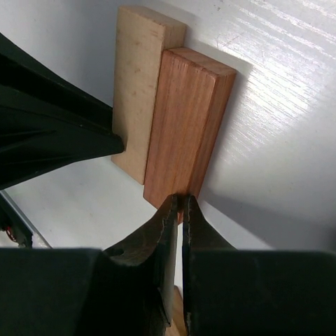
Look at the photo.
I'd like the distance from the camera to the reddish-brown bar at <187, 126>. Give it in mm. Answer in JSON. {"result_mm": 120}
Work out how far the light tan bar at <138, 84> is from the camera's viewpoint. Give it in mm. Answer in JSON. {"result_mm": 130}
From the camera, how far is pixel <5, 197>, in mm? Answer in JSON. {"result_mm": 468}
Is pixel <30, 25> more in the foreground than pixel <254, 236>? Answer in JSON. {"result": false}
Depth check: which is nearer the camera, pixel <129, 16> or pixel <317, 47>? Answer in JSON. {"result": "pixel <317, 47>"}
Need depth of pixel <36, 134> from the camera. Give it in mm. Answer in JSON. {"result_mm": 131}
Estimate the camera's range to pixel <217, 214>. Give it in mm. Answer in JSON. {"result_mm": 150}
